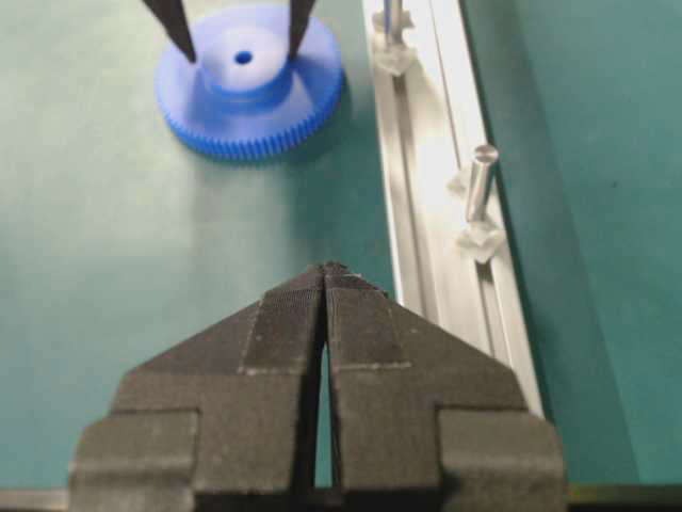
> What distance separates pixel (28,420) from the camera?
about 35 centimetres
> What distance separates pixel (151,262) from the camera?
about 39 centimetres
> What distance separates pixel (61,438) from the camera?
about 35 centimetres
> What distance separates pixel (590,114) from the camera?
about 40 centimetres
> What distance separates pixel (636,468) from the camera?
about 31 centimetres
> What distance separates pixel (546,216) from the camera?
about 38 centimetres
